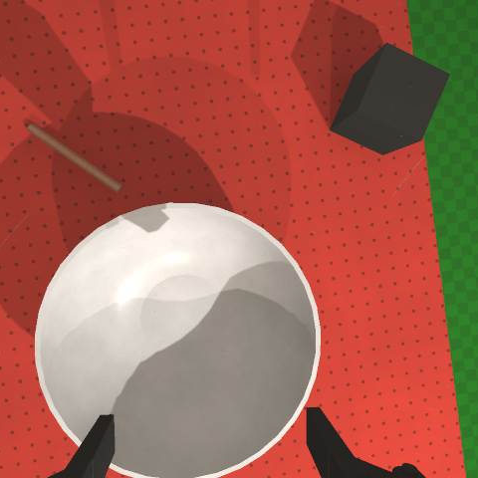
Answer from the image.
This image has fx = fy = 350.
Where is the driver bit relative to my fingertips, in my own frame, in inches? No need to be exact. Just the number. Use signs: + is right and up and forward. (-4, 5, 4)
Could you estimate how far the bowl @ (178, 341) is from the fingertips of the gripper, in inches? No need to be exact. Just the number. 5
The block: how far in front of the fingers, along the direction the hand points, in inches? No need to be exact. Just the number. 3
